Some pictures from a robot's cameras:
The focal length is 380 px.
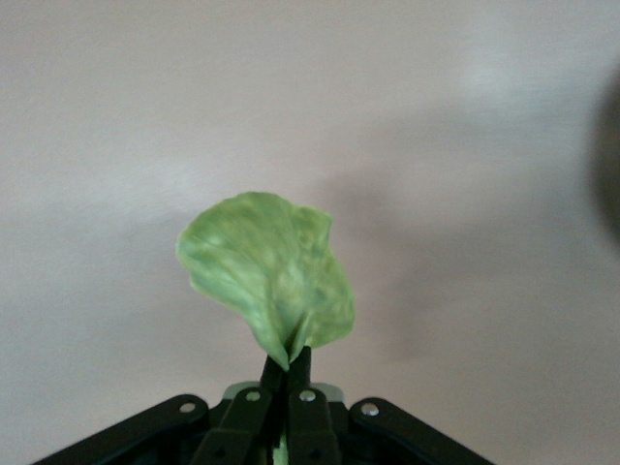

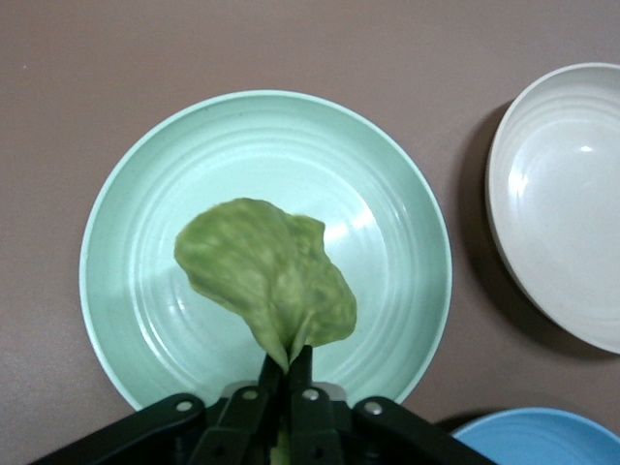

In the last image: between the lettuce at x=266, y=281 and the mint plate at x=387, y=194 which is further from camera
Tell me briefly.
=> The mint plate is farther.
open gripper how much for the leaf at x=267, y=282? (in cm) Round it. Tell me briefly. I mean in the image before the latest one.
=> Roughly 5 centimetres.
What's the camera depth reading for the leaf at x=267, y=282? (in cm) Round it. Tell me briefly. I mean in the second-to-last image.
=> The depth is 13 centimetres.
